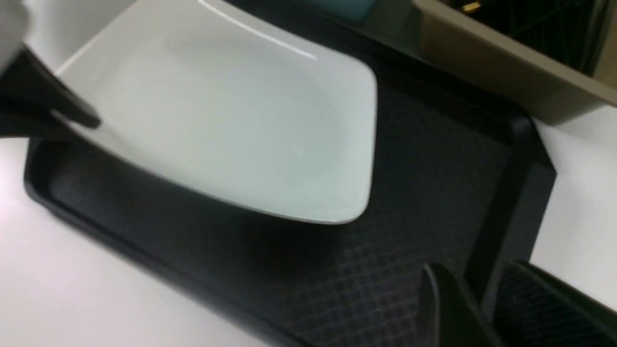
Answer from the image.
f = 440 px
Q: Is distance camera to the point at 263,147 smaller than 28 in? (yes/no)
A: yes
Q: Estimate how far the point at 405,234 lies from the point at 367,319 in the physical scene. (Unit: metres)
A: Around 0.084 m, point to point.
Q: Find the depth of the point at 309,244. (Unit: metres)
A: Roughly 0.381 m from the viewpoint.
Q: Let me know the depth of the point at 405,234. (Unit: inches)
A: Roughly 15.5 in.
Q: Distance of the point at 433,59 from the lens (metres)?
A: 0.460 m.
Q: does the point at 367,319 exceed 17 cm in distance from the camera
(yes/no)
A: yes
